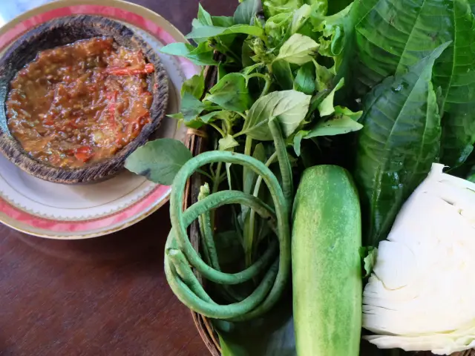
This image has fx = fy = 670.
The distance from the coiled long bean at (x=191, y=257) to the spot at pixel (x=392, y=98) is 19.2 cm.
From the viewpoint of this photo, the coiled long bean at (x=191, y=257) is 46.9 cm away.
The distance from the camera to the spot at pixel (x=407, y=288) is 47.2 cm.
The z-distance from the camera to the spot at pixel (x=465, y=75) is 52.1 cm.
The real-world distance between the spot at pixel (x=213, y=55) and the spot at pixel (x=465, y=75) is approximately 21.1 cm.
